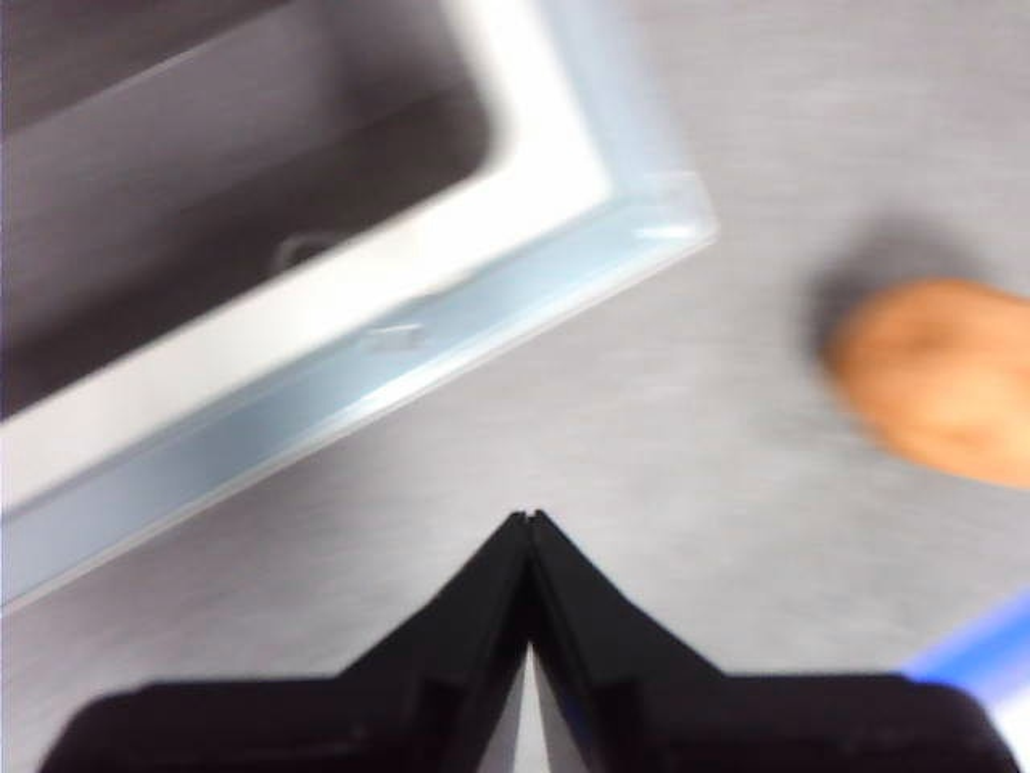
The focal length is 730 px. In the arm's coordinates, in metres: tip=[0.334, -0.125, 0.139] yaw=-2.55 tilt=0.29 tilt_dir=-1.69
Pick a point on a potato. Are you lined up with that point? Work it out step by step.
Potato: pixel (940, 396)
Where the gripper would land: (456, 419)
Error right in the picture ≈ 0.155 m
Error up in the picture ≈ 0.009 m
Picture right, in the arm's axes = (cos(yaw), sin(yaw)) = (cos(-2.55), sin(-2.55)) = (-0.830, -0.558)
Picture up, in the arm's axes = (-sin(yaw), cos(yaw)) = (0.558, -0.830)
Move = error right · picture right + error up · picture up = 0.155 · (-0.830, -0.558) + 0.009 · (0.558, -0.830) = (-0.124, -0.094) m
Goal = tip + move = (0.334, -0.125) + (-0.124, -0.094) = (0.210, -0.219) m
Distance to move = √((-0.124)² + (-0.094)²) = 0.156 m
Lined up (within 0.02 m)? 0.156 ≥ 0.02, so no
